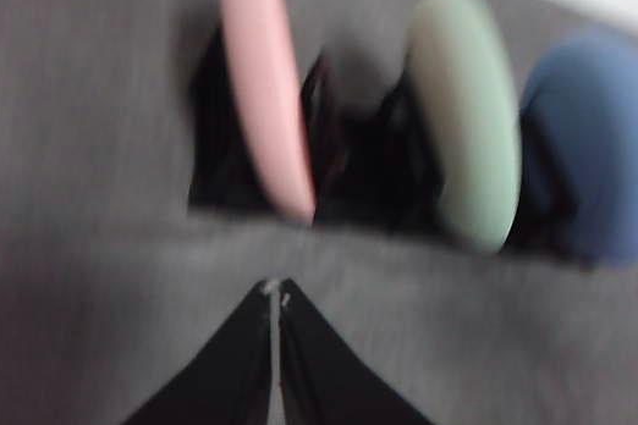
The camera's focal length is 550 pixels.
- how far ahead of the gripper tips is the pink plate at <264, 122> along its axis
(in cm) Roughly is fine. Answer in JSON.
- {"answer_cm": 17}
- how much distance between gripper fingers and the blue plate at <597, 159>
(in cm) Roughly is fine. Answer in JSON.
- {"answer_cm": 38}
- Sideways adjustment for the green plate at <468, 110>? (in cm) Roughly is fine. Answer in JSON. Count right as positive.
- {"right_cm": 11}
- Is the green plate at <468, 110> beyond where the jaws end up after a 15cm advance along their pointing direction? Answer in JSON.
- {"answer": true}
